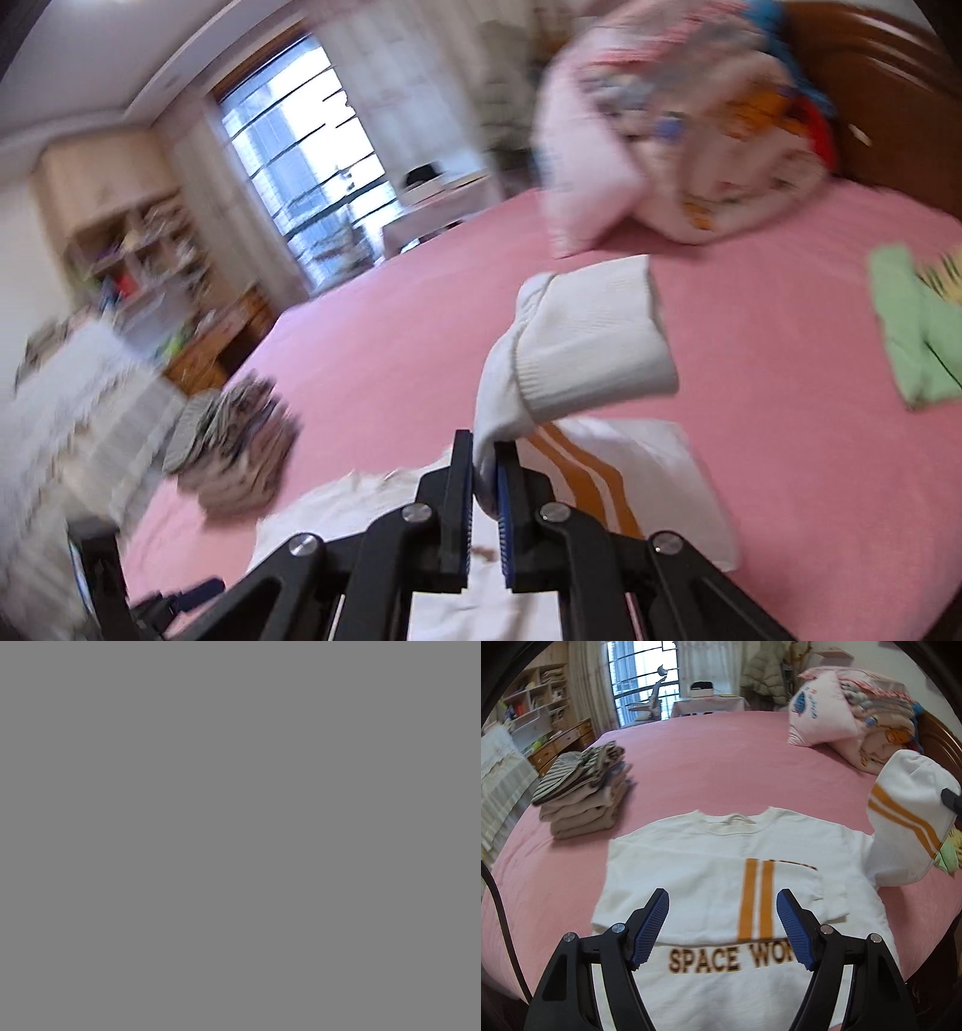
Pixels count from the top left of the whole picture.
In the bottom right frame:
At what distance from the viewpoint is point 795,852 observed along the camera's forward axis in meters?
0.331

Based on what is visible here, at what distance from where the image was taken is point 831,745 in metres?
0.708

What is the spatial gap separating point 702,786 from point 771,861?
0.951 ft

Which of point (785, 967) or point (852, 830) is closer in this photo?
point (785, 967)

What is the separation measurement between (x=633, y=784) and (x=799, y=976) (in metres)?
0.618

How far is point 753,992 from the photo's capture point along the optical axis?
174 millimetres

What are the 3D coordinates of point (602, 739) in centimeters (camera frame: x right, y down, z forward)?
(-88.5, -79.2, 101.0)

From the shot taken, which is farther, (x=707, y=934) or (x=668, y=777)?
(x=668, y=777)

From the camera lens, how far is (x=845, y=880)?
28.0cm

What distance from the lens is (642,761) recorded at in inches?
24.79

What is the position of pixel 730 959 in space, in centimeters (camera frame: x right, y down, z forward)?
(1.4, 15.1, 21.0)

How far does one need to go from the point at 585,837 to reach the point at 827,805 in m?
0.643

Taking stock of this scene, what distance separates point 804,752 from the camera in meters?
0.677

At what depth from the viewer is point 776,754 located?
639 millimetres

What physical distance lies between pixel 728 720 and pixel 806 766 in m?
0.752

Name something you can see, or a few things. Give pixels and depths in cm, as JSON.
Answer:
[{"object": "white sweatshirt", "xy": [691, 863], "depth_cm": 31.3}, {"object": "pink bed", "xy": [721, 761], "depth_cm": 58.4}]

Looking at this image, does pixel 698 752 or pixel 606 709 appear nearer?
pixel 698 752

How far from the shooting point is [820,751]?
0.691 meters
